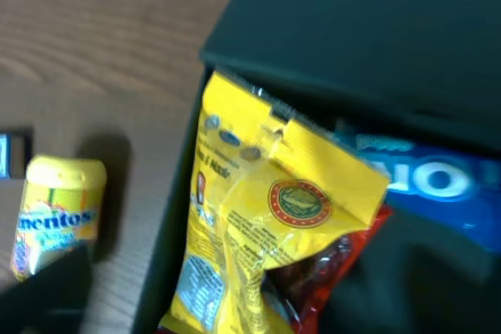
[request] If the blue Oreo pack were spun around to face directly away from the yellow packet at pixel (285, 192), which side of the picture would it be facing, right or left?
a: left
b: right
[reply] b
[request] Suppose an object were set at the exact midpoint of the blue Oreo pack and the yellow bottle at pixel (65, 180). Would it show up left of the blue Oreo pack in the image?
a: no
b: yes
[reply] b
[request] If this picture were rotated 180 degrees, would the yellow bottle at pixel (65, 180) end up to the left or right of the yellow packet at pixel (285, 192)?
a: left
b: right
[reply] b
